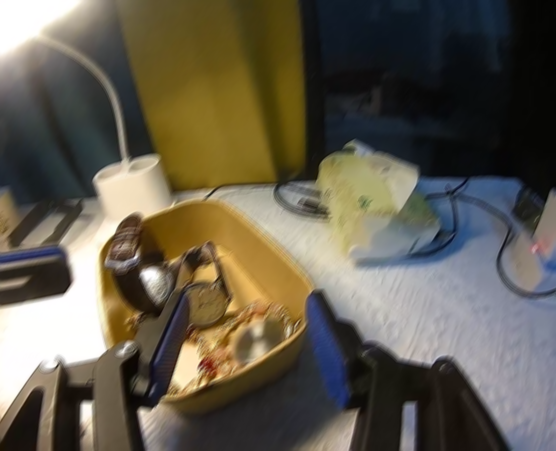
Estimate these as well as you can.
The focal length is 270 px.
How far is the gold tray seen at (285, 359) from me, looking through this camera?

approximately 12.5 cm

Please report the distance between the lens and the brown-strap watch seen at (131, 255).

approximately 14.2 cm

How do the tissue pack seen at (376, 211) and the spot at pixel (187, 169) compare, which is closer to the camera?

the tissue pack seen at (376, 211)

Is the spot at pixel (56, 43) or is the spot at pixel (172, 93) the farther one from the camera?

the spot at pixel (172, 93)

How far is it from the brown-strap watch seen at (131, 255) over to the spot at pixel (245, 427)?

approximately 12.3 cm

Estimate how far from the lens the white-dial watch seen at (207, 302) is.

approximately 17.0 cm

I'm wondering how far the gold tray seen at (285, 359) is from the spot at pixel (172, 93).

approximately 30.0 cm

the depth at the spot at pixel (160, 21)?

approximately 21.2 cm

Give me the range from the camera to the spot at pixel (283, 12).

approximately 20.9 cm

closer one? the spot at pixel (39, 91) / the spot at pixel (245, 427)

the spot at pixel (245, 427)

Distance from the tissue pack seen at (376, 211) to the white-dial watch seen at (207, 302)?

approximately 14.2 cm

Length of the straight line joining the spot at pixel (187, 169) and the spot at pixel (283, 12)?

approximately 23.6 cm

